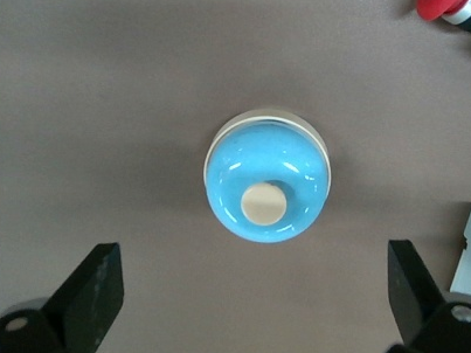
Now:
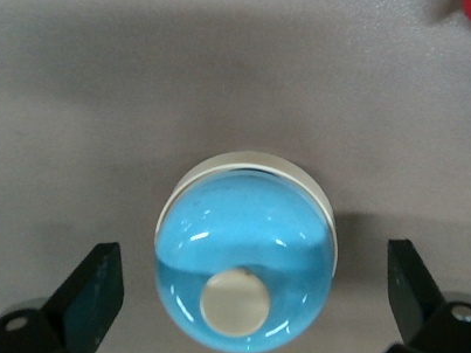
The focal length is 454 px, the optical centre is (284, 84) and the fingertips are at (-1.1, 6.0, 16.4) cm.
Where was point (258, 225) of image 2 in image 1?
[277, 156]
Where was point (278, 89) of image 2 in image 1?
[289, 63]
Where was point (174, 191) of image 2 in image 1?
[216, 137]
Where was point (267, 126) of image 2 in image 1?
[281, 91]
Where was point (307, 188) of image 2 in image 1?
[311, 134]
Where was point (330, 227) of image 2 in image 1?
[326, 160]
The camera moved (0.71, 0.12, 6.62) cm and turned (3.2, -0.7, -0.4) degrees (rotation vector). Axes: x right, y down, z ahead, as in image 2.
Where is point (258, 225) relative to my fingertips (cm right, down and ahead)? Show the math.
In image 1: (277, 156)
Lens distortion: small
With the camera's turn undone = (277, 156) rotated by (-3.2, 0.7, 0.4) degrees = (282, 182)
Shift in y = 182 - 225 = -43 px
Pixels from centre = 182 - 84 = 98 px
Depth = (focal length × move down - pixels from centre × move ahead) / shift = (454 × 0.12 - 98 × 6.62) / (-43) = (54.48 - 648.76) / (-43) = -594.28 / (-43) = 13.8 cm
Right of the camera = (x - centre x) × depth / focal length = (258 - 284) × 13.8 / 454 = -0.8 cm
Down from the camera = (y - centre y) × depth / focal length = (225 - 84) × 13.8 / 454 = 4.3 cm
Offset = (right, down, depth) - fingertips = (-0.8, 4.3, 13.8) - (-1.1, 6.0, 16.4) = (0.3, -1.7, -2.6) cm
Would closing now pinch that exact spot? no
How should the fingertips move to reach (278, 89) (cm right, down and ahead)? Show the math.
In image 1: (289, 63)
Lens distortion: small, but there's too little parallax to triangulate reliably
Estimated depth ≈ 16.0 cm
Right of the camera = (x - centre x) × depth / focal length = (278 - 284) × 16.0 / 454 = -0.2 cm
Down from the camera = (y - centre y) × depth / focal length = (89 - 84) × 16.0 / 454 = 0.2 cm
Offset = (right, down, depth) - fingertips = (-0.2, 0.2, 16.0) - (-1.1, 6.0, 16.4) = (0.9, -5.8, -0.4) cm
Would closing now pinch that exact spot? no
